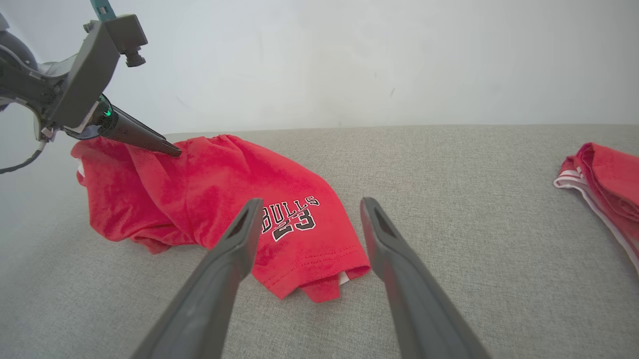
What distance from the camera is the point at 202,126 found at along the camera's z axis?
27.69 inches

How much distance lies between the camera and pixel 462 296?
0.545 ft

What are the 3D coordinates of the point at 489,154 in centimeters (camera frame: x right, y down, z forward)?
(19.8, -2.7, 27.8)

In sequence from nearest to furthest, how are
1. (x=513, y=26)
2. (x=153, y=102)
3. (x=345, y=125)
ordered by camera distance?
(x=513, y=26), (x=345, y=125), (x=153, y=102)

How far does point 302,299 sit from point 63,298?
25.7 centimetres

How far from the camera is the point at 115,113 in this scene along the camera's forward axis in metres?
0.21

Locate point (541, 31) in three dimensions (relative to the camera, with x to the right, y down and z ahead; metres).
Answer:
(0.337, -0.221, 0.348)

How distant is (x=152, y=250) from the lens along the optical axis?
0.803ft

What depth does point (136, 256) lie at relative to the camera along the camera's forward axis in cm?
25.1

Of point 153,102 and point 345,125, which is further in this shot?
point 153,102

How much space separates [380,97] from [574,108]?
33.0cm

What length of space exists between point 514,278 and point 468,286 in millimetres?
34

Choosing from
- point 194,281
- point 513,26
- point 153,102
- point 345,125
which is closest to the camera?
point 194,281

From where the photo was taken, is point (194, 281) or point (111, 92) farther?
point (111, 92)

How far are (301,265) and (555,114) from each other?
0.52 m

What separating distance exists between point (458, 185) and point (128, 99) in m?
0.91

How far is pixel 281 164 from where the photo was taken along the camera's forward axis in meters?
0.27

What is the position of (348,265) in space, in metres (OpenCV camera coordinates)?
(0.021, 0.061, 0.171)

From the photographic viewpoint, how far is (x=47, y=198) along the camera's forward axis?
43.4cm

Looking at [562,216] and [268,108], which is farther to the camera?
[268,108]

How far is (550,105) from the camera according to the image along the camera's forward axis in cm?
40.6

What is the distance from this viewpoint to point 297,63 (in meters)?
0.50

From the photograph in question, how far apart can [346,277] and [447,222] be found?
103 millimetres
